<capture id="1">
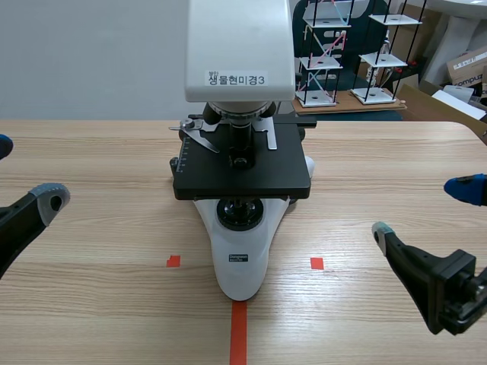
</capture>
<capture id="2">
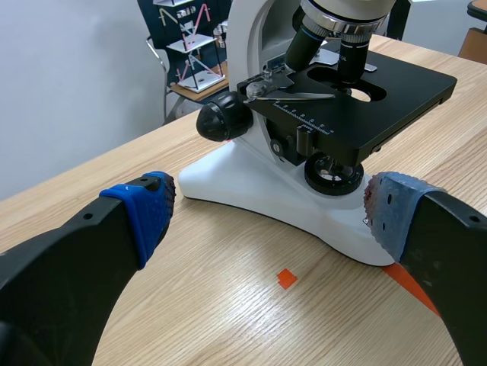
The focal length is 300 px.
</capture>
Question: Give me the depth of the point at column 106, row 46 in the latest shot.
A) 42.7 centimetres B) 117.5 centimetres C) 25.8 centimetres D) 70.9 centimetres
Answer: B

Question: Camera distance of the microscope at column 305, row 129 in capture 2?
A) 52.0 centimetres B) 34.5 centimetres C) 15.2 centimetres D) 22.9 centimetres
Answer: D

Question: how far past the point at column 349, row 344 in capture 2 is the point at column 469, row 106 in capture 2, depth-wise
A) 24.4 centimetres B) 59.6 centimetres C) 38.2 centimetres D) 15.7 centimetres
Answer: A

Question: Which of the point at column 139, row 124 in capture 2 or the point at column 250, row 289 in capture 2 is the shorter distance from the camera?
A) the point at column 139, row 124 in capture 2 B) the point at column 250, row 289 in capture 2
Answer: B

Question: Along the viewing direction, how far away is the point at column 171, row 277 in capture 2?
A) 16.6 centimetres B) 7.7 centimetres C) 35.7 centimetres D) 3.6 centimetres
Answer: C

